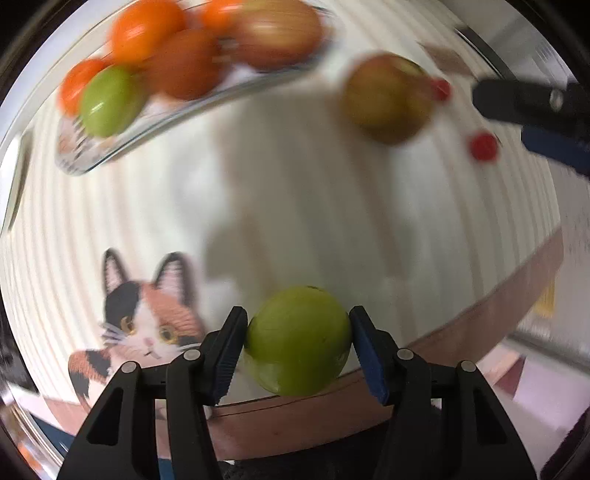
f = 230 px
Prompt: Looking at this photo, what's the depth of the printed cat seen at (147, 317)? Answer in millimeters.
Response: roughly 142 mm

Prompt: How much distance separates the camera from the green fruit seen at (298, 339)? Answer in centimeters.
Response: roughly 9.4 cm

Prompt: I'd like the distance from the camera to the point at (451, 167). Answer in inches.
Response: roughly 5.8 in

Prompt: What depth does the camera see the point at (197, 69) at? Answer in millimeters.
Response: roughly 97 mm

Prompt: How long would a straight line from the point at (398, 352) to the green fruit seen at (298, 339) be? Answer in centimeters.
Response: roughly 4.3 cm

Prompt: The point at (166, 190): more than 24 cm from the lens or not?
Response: no

